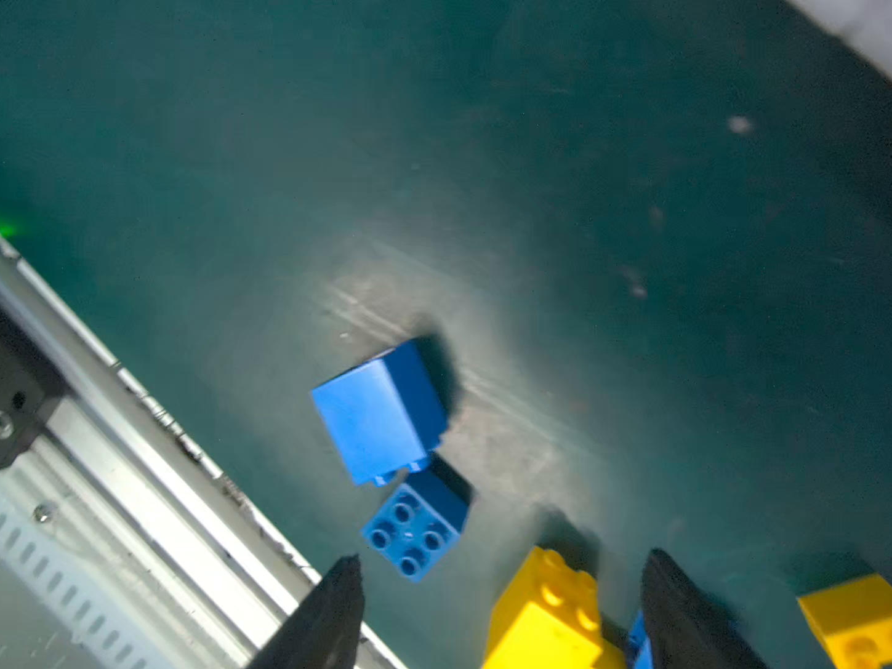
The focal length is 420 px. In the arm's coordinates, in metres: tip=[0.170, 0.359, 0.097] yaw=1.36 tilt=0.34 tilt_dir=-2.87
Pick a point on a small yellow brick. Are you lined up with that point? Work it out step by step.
Small yellow brick: at (869, 629)
Going straight down, the gripper lands at: (518, 438)
Error right in the image ~ 0.132 m
Error up in the image ~ -0.057 m
Image right, in the arm's axes = (cos(yaw), sin(yaw)) = (cos(1.36), sin(1.36)) = (0.209, 0.978)
Image up, in the arm's axes = (-sin(yaw), cos(yaw)) = (-0.978, 0.209)
Move = error right * image right + error up * image up = 0.132 * (0.209, 0.978) + (-0.057) * (-0.978, 0.209) = (0.083, 0.117) m
New position = tip + move = (0.170, 0.359) + (0.083, 0.117) = (0.253, 0.476) m
Distance to move = sqrt(0.083**2 + 0.117**2) = 0.143 m
Lined up (within 0.02 m)? 0.143 >= 0.02, so no
